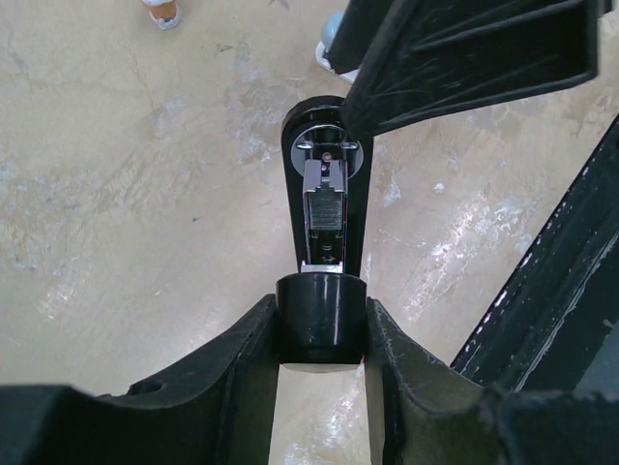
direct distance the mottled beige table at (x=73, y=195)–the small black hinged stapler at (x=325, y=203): 30.1 centimetres.
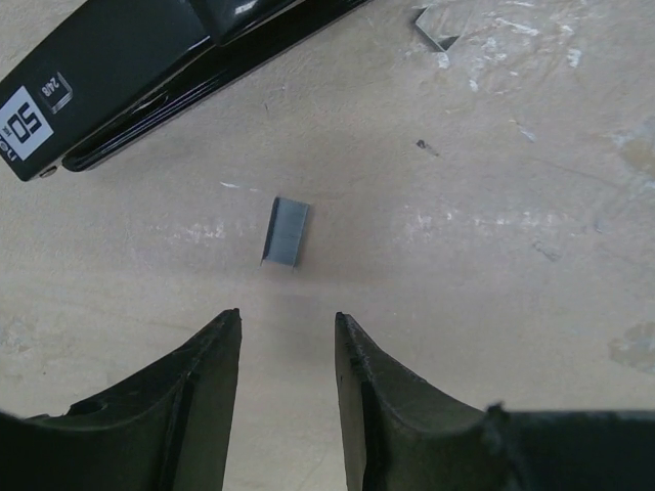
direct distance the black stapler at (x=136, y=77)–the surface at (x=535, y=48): 11.7 centimetres.
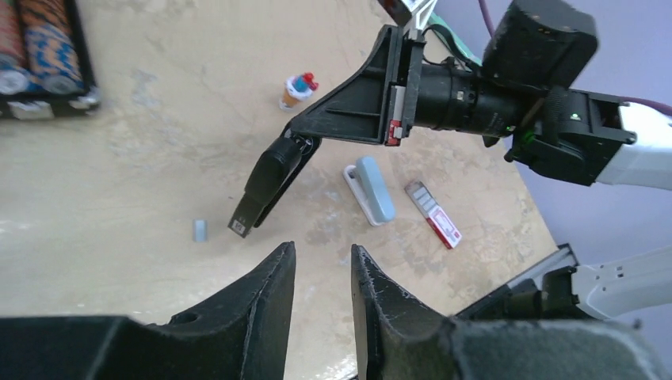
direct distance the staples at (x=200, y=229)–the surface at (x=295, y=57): 35.2 centimetres.
